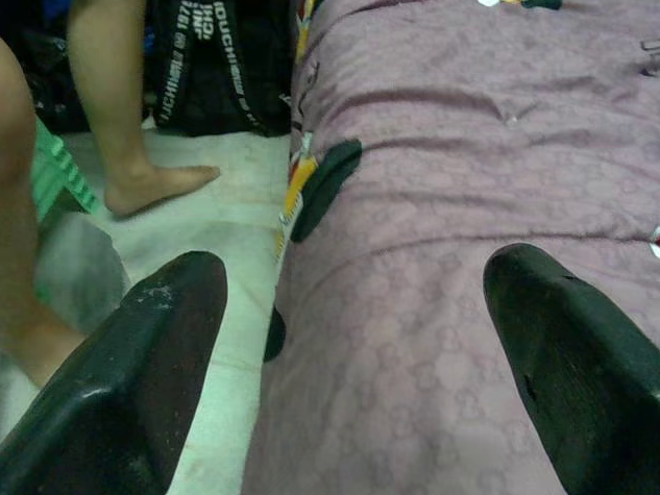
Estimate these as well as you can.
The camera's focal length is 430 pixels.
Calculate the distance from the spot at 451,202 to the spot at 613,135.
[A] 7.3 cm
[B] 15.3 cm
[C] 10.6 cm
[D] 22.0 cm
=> [B] 15.3 cm
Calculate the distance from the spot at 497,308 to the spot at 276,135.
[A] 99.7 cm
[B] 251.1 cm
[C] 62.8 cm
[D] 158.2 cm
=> [A] 99.7 cm
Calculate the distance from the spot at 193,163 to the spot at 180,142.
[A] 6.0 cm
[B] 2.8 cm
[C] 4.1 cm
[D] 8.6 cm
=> [D] 8.6 cm
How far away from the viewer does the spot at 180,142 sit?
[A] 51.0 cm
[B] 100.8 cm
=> [B] 100.8 cm
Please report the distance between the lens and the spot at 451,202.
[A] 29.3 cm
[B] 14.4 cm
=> [A] 29.3 cm
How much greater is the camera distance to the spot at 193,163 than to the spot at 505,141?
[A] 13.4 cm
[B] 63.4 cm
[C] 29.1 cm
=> [B] 63.4 cm
